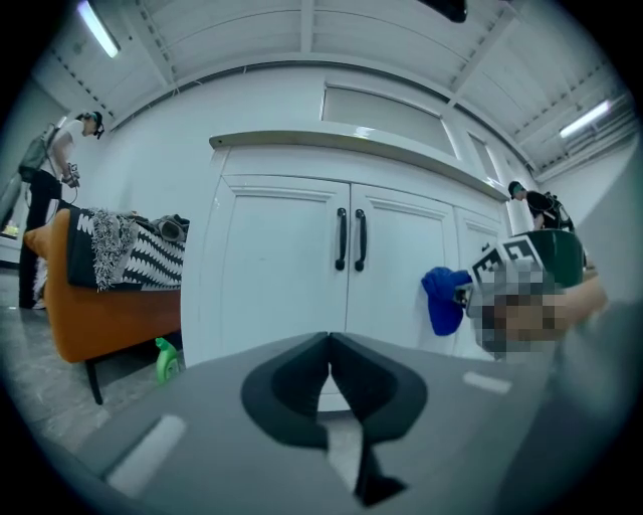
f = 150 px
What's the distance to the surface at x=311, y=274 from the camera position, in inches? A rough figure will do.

About 11 inches.

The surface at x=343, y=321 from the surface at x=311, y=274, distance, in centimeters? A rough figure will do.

Roughly 11 centimeters in a straight line.

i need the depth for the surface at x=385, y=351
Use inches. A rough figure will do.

Maybe 3 inches.

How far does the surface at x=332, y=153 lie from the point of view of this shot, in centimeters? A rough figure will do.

The depth is 31 centimeters.

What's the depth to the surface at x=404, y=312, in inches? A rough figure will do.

11 inches, roughly.

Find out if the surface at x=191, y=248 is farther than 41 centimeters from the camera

Nope

